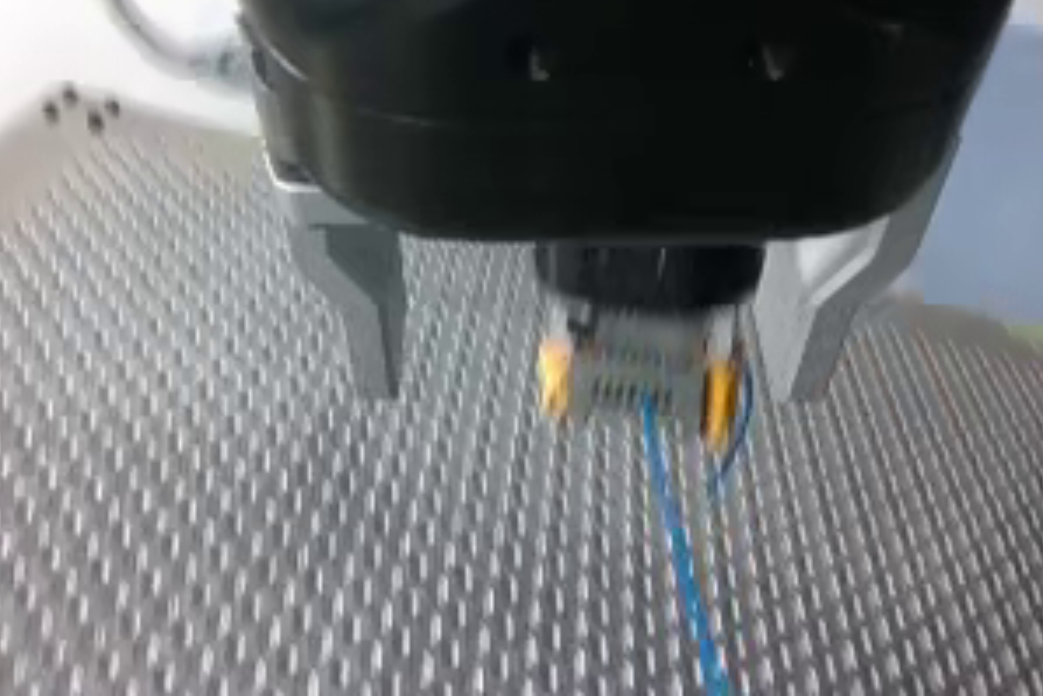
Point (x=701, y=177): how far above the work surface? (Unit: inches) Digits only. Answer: 11.9
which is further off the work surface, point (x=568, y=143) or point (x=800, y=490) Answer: point (x=568, y=143)
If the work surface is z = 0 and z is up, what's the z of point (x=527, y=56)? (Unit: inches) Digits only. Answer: 12.2
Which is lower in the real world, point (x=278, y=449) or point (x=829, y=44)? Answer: point (x=278, y=449)
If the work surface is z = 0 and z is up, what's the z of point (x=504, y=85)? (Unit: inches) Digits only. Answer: 12.1
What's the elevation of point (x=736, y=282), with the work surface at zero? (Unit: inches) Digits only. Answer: 7.6
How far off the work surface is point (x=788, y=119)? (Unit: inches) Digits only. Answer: 12.2
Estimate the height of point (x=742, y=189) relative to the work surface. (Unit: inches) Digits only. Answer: 11.9
